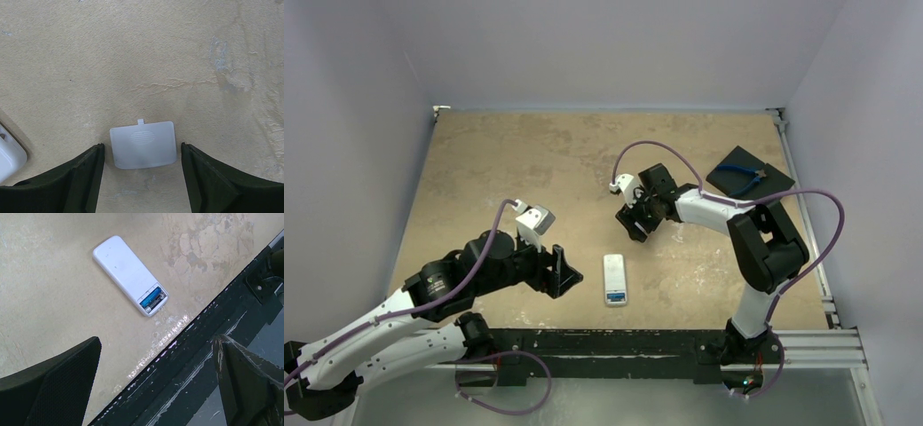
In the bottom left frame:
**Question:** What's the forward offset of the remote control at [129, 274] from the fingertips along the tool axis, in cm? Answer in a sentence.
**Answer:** Along where the gripper points, the separation between its tips and the remote control at [129, 274] is 18.5 centimeters.

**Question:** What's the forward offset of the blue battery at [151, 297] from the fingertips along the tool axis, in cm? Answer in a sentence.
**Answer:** Along where the gripper points, the separation between its tips and the blue battery at [151, 297] is 16.9 centimeters.

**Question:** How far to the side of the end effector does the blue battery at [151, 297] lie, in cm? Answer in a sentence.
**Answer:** Relative to the jaws, the side-to-side position of the blue battery at [151, 297] is 2.3 centimeters to the left.

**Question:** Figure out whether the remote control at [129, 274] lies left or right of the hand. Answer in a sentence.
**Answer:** Measured against the claw, the remote control at [129, 274] lies left.

